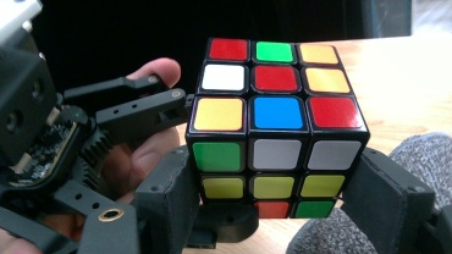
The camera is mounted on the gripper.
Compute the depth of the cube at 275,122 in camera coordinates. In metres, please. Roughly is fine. ~0.08 m
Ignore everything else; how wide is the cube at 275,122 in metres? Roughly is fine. ~0.05 m
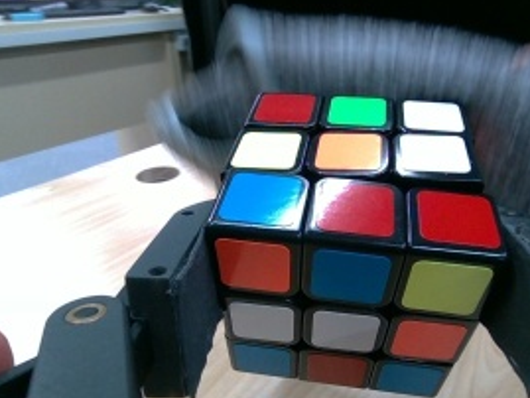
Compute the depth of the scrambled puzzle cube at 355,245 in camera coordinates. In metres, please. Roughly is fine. ~0.08 m
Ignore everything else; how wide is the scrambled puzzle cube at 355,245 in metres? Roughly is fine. ~0.06 m
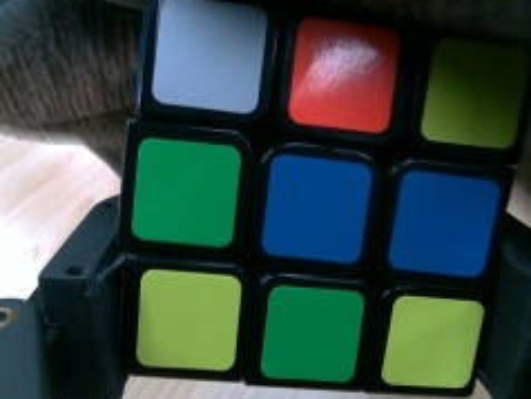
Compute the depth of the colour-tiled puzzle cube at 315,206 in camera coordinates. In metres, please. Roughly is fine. ~0.08 m
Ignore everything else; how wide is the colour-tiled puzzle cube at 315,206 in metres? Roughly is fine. ~0.06 m
